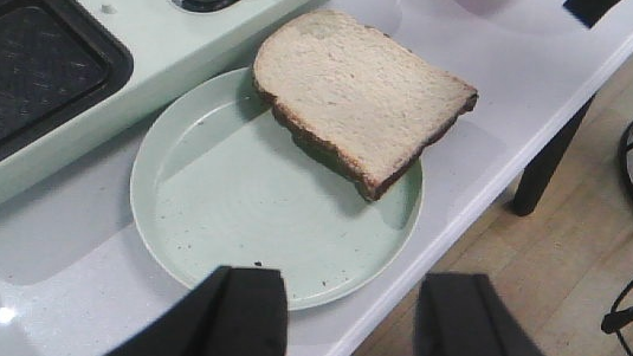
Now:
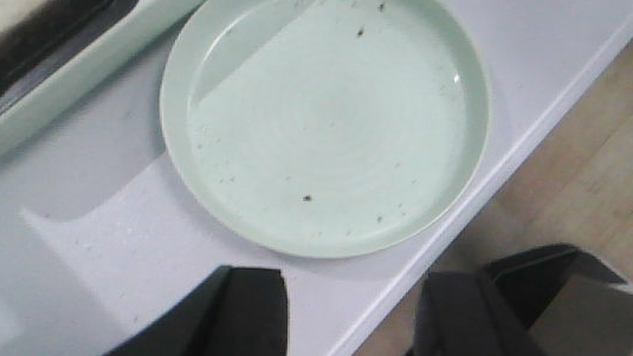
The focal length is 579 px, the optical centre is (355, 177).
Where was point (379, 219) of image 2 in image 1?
[323, 283]
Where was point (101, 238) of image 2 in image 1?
[57, 298]
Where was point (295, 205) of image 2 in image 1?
hidden
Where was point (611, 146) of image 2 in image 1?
[576, 296]
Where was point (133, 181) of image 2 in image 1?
[96, 248]
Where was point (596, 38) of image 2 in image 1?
[518, 139]
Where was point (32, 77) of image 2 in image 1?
[20, 139]
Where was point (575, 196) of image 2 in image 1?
[546, 346]
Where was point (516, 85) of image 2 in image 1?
[450, 174]
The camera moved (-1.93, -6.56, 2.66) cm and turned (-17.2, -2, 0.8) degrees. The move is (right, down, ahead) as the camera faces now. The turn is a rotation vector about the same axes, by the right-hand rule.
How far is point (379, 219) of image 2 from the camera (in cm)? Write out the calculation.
Same point in image 1: (323, 283)
Lens distortion: small
Corrected for the turn = (323, 283) rotated by (17.2, 2, -0.8) degrees = (344, 108)
Parallax in y = 108 - 219 = -111 px
Pixels from centre = 108 - 177 = -69 px
Depth = (focal length * move down - pixels from centre * move ahead) / parallax = (579 * (-6.56) - (-69) * 2.66) / (-111) = (-3798.24 - (-183.54)) / (-111) = -3614.7 / (-111) = 32.6 cm
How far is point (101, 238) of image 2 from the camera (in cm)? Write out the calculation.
Same point in image 1: (57, 298)
Lens distortion: small
Corrected for the turn = (57, 298) rotated by (17.2, 2, -0.8) degrees = (88, 126)
Parallax in y = 126 - 238 = -112 px
Pixels from centre = 126 - 177 = -51 px
Depth = (focal length * move down - pixels from centre * move ahead) / parallax = (579 * (-6.56) - (-51) * 2.66) / (-112) = (-3798.24 - (-135.66)) / (-112) = -3662.58 / (-112) = 32.7 cm
